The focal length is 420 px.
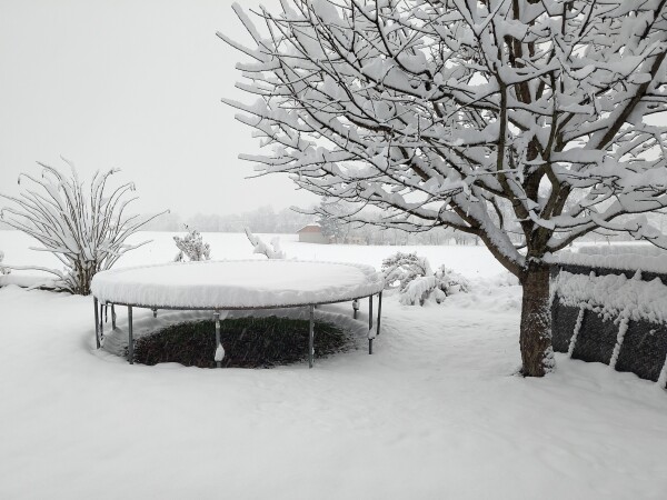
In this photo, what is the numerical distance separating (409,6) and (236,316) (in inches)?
233

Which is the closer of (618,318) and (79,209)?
(618,318)

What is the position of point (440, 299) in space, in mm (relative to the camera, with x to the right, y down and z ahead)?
(2477, 1142, 9766)

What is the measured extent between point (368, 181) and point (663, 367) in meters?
3.18

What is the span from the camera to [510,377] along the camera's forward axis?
171 inches

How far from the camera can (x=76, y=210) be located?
8.96 m

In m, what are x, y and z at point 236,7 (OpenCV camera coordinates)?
(-0.74, -1.85, 3.21)

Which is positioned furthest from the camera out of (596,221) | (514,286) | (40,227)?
(514,286)

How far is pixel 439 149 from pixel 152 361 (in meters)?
4.26

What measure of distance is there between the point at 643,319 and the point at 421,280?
5.66 metres

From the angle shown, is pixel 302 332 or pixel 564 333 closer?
pixel 564 333

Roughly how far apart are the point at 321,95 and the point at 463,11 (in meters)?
1.53

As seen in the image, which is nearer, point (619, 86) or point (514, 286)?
point (619, 86)

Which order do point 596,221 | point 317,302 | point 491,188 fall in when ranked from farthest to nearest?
point 317,302, point 491,188, point 596,221

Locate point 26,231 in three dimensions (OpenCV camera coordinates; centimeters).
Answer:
(-599, -36, 824)

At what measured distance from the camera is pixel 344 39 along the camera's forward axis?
3.67 meters

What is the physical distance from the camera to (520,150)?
4090mm

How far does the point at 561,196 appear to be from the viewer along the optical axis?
13.8 ft

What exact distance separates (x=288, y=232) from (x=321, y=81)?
64.7m

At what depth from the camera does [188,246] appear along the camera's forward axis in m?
12.9

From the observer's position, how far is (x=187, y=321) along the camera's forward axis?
7.52 m

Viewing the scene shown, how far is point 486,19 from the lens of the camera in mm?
2500

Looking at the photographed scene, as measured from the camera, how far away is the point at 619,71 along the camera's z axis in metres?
2.73
